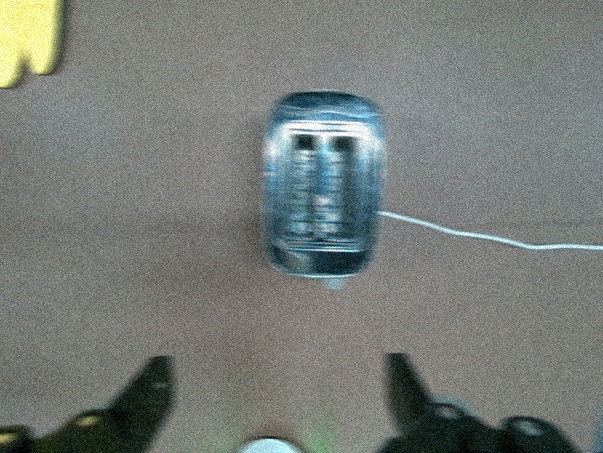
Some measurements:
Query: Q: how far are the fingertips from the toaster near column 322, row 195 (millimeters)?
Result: 343
